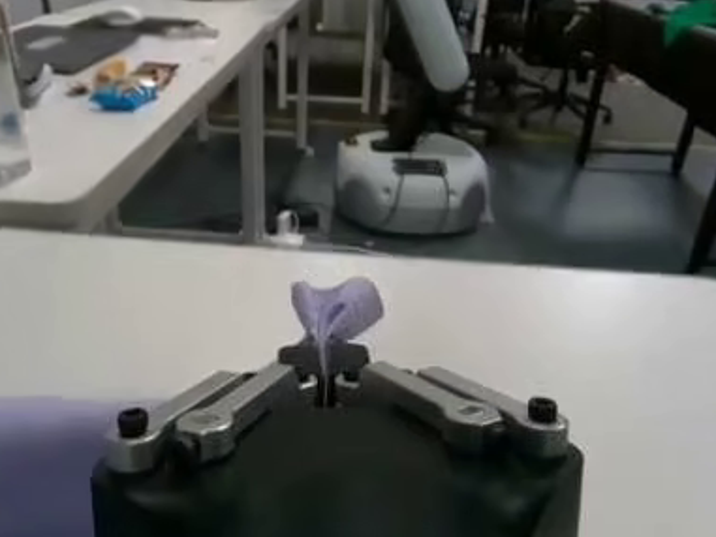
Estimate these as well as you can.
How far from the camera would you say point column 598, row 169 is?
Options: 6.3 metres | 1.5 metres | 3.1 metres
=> 3.1 metres
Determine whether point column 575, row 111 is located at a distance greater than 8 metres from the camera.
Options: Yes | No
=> No
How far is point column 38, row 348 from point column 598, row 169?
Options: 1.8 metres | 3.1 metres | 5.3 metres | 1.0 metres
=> 3.1 metres
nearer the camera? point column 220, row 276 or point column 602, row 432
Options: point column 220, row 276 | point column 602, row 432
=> point column 602, row 432
